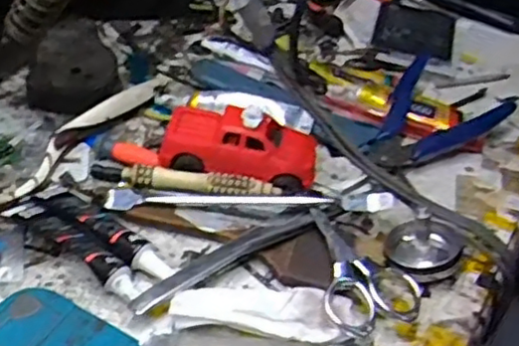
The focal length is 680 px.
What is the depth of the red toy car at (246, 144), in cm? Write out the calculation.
Opposite edges: (165, 129), (316, 159)
True span: about 9.5 cm
Span in pixels = sqrt((316 - 165)^2 + (159 - 129)^2) = 154 px
Distance from the camera = focal length * true span / span in pixels = 680 * 9.5 / 154 = 41.9 cm
